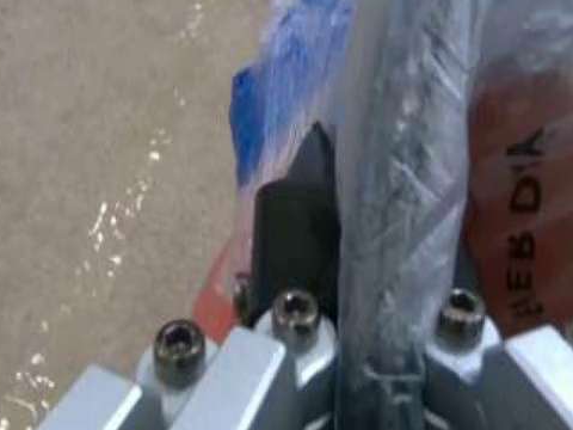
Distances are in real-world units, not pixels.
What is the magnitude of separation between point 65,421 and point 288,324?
0.036 metres

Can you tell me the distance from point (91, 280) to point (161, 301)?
60mm

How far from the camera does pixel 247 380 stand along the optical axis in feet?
0.269

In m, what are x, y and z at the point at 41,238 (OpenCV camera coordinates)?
(-0.201, 0.014, 0.480)

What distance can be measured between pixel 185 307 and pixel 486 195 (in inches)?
11.56

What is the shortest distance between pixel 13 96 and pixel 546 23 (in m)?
0.530

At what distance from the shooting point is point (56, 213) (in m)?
0.492

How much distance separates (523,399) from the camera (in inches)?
3.20

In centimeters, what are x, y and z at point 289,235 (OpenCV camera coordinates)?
(0.1, 0.3, 11.1)

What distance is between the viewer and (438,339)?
0.096 metres

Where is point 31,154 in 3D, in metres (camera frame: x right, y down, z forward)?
(-0.230, -0.041, 0.524)

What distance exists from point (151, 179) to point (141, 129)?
1.92 inches

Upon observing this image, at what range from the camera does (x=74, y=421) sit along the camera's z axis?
0.078 metres

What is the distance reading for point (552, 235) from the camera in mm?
208

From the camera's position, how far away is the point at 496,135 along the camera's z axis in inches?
7.35

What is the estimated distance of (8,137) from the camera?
53.3 cm

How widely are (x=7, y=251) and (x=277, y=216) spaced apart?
425 mm

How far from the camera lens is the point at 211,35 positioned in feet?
1.976
